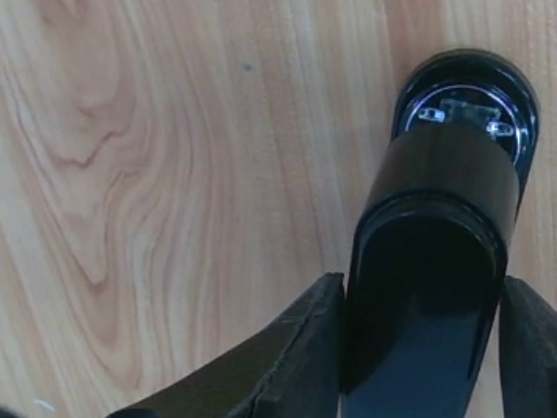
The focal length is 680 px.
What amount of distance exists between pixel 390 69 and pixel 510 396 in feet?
0.290

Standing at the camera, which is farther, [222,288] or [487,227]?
[222,288]

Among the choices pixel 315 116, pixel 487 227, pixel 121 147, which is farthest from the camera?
pixel 121 147

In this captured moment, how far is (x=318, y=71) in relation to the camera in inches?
7.00

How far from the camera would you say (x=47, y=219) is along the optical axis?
22.5 cm

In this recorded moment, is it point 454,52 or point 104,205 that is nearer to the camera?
point 454,52

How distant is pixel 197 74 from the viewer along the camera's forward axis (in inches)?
7.47

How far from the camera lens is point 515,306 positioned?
11.8cm

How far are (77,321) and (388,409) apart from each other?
0.132 meters

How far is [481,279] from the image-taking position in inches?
4.43

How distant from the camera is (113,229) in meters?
0.219

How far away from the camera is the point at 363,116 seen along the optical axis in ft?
0.585

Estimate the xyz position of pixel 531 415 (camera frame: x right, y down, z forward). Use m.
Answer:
(0.038, 0.032, 0.097)

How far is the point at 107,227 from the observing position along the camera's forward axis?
21.9 cm

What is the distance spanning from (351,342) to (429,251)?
0.091 feet

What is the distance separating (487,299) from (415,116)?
0.058 m

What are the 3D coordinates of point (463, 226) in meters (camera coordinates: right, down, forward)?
(0.031, 0.003, 0.109)

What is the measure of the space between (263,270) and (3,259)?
0.284ft

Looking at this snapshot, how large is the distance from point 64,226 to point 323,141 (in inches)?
3.46

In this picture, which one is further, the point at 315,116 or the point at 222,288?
the point at 222,288

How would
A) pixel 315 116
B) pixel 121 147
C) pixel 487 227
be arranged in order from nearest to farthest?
pixel 487 227
pixel 315 116
pixel 121 147

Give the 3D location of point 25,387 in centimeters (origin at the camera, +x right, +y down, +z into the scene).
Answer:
(-8.5, 6.2, 25.7)

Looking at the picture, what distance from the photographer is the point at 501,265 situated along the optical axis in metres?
0.112
